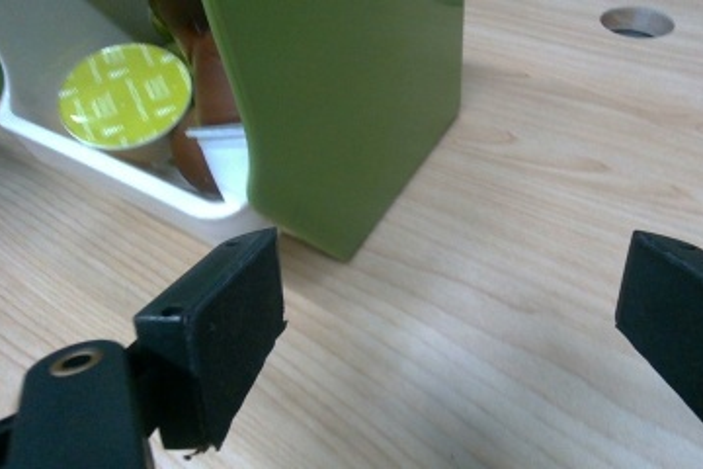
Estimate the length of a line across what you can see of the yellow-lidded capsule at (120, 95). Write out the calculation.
Actual size ≈ 5.2 cm
Edges: (68, 76), (183, 118)
Size in the image = √((183 − 68)² + (118 − 76)²) = 122 px
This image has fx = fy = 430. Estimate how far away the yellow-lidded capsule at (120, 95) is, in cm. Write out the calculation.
Depth = focal length × actual size ÷ size in the image = 430 × 5.2 ÷ 122 = 18.3 cm
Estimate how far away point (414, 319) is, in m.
0.166
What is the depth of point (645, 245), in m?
0.083
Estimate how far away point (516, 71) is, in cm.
27.2
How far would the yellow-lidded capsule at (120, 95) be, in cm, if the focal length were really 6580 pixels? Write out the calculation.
Depth = focal length × actual size ÷ size in the image = 6580 × 5.2 ÷ 122 = 280.5 cm
